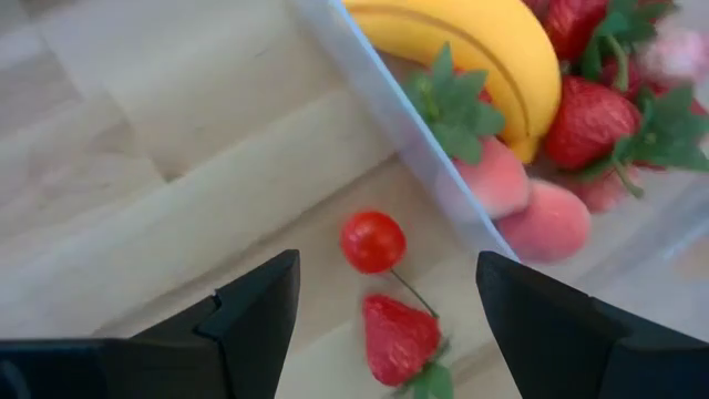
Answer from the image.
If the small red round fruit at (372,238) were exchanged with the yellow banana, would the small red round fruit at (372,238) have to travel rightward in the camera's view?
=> yes
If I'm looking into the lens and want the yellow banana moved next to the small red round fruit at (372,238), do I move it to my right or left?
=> right
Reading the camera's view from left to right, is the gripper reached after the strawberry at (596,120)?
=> no
